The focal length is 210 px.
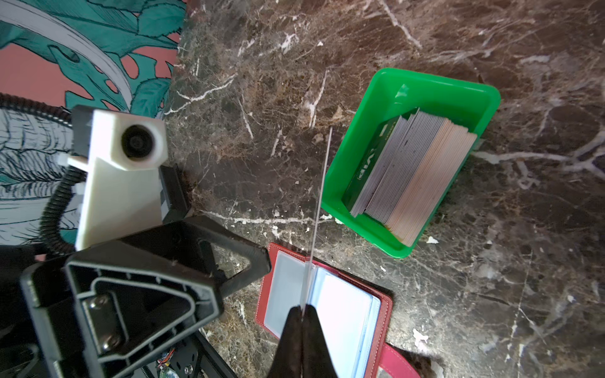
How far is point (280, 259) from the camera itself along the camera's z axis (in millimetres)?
271

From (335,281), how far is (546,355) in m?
0.156

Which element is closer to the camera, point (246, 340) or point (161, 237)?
point (161, 237)

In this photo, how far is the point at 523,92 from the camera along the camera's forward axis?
0.164m

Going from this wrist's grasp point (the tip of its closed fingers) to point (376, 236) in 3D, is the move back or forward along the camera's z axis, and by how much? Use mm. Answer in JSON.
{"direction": "forward", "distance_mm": 85}

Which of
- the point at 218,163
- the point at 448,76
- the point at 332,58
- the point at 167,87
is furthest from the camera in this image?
the point at 167,87

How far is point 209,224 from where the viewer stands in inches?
6.28

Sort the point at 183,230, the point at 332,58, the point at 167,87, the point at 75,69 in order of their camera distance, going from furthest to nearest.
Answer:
the point at 167,87 → the point at 75,69 → the point at 332,58 → the point at 183,230

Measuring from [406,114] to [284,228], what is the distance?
0.612 ft

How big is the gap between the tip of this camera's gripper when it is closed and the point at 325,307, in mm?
151

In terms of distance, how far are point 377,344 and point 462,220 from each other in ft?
0.423

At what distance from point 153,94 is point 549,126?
74.0 centimetres

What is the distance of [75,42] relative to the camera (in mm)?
444

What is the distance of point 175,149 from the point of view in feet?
1.632

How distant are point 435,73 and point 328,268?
21.4 centimetres

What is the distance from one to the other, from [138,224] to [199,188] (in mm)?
287

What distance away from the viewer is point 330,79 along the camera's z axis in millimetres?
269

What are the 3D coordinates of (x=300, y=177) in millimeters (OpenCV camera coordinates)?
(0, -23, 279)

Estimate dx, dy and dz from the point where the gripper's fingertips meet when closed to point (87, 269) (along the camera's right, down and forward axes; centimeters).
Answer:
(-10.2, -1.8, 0.8)

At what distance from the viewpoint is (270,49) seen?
340mm

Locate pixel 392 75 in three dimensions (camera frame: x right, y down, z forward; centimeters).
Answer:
(8.0, -9.9, 18.5)

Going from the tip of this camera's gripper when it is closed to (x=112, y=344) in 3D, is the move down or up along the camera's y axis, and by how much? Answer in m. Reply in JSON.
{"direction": "down", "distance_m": 0.018}

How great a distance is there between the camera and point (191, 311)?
0.310 feet

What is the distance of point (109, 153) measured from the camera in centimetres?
12.0

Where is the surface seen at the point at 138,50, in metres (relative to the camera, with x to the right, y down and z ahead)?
(-0.403, -0.339, 0.525)

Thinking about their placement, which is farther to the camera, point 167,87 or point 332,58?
point 167,87
